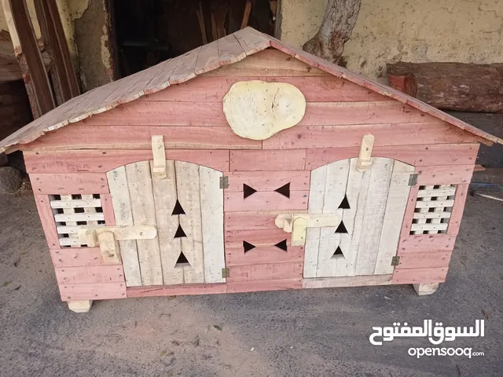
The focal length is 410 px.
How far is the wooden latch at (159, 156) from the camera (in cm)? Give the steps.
Edge pixels: (158, 135), (159, 178)
Actual size: about 16.6 cm
Apparent size = sqrt((159 - 158)^2 + (178 - 135)^2) = 43 px
Distance = focal length * actual size / apparent size = 410 * 16.6 / 43 = 158.3 cm
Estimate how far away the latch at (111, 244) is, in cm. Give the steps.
Edge pixels: (78, 237), (156, 236)
Actual size: about 33.0 cm
Apparent size = sqrt((156 - 78)^2 + (237 - 236)^2) = 78 px
Distance = focal length * actual size / apparent size = 410 * 33.0 / 78 = 173.5 cm
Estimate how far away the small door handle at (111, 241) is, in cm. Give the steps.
Edge pixels: (78, 237), (156, 236)
Actual size: about 33.0 cm
Apparent size = sqrt((156 - 78)^2 + (237 - 236)^2) = 78 px
Distance = focal length * actual size / apparent size = 410 * 33.0 / 78 = 173.5 cm
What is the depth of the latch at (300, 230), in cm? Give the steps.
Edge pixels: (274, 222), (339, 222)
Actual size: about 28.1 cm
Apparent size = 339 - 274 = 65 px
Distance = focal length * actual size / apparent size = 410 * 28.1 / 65 = 177.2 cm
